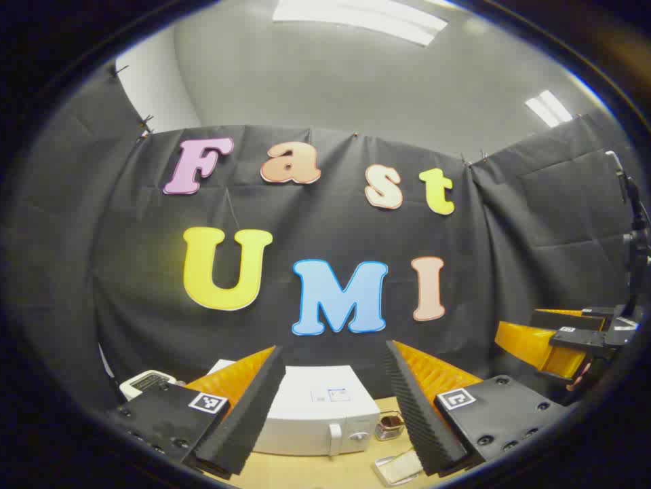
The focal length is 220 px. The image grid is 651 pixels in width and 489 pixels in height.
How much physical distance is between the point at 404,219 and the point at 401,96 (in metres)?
1.723

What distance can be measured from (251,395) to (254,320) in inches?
26.92

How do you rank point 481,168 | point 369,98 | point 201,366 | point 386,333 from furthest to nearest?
1. point 369,98
2. point 481,168
3. point 386,333
4. point 201,366

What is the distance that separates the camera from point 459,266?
922mm

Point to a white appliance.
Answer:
[146,382]

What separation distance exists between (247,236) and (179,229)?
29.0 cm

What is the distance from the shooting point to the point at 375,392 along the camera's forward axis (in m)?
0.687

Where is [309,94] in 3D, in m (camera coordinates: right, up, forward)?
(-0.178, 1.758, 1.720)

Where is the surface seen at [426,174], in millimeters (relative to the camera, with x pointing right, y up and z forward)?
(541, 431, 1029)

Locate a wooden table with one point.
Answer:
(311, 472)

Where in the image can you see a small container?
[390, 426]

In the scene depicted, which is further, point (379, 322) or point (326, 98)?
point (326, 98)

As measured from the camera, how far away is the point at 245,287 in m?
0.713

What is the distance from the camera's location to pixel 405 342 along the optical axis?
77.8 cm

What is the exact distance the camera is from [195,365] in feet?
1.887

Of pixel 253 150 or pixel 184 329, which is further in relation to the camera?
pixel 253 150

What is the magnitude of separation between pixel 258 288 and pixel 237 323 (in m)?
0.163

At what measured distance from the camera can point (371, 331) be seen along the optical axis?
77.5 cm

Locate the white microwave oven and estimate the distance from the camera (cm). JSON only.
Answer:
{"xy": [318, 411], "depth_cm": 35.1}

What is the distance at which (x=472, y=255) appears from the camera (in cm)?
91.7

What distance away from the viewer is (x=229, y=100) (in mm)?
1754
